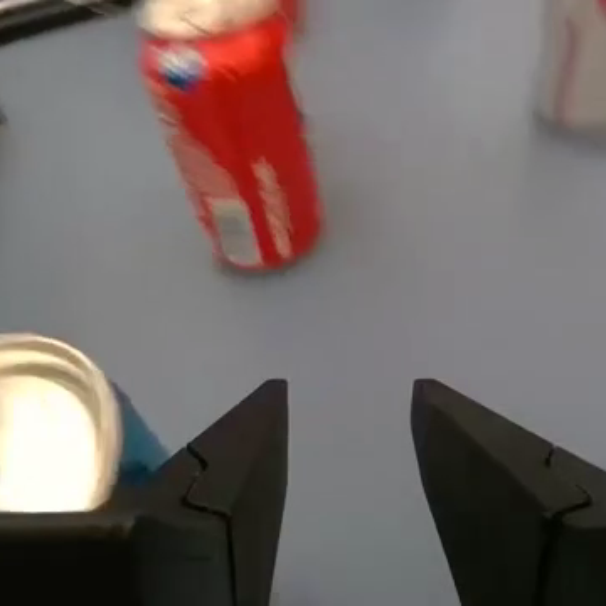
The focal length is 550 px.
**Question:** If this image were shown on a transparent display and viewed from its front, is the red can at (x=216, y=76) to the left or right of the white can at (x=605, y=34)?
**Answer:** Left.

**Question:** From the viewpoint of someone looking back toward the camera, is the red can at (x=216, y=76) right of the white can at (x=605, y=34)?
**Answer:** Yes.

